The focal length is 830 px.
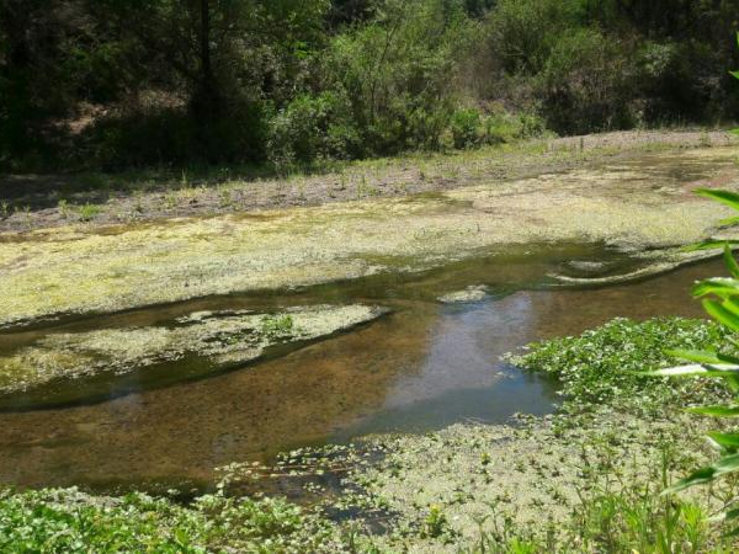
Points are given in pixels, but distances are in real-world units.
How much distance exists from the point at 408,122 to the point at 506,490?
1331cm

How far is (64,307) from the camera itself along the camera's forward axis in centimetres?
701

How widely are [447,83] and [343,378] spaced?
46.6 feet

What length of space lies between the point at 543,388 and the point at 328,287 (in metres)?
2.88

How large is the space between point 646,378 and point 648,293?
2.21 metres

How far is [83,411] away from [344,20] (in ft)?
60.1

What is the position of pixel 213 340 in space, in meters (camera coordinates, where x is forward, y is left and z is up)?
(6.14, 1.13, -0.46)

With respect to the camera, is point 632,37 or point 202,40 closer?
point 202,40

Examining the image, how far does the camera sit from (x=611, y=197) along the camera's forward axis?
10.8m

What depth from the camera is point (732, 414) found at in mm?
1451

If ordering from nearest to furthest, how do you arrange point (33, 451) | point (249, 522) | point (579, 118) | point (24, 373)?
1. point (249, 522)
2. point (33, 451)
3. point (24, 373)
4. point (579, 118)

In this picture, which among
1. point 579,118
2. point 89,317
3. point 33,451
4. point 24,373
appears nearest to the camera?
point 33,451

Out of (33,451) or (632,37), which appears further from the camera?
(632,37)

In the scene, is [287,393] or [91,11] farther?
[91,11]

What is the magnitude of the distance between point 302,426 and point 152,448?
0.81 meters

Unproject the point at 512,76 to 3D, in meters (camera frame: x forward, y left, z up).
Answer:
(21.95, -3.80, 5.31)

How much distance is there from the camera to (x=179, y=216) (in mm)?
10423

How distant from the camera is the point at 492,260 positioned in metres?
8.19

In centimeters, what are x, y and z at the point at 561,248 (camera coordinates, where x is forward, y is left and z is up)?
(859, -199, 30)

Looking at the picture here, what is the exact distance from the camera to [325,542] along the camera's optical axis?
3.39 m

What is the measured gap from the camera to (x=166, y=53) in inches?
577

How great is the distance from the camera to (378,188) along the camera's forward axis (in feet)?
39.5

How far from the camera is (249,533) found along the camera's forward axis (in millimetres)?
3480
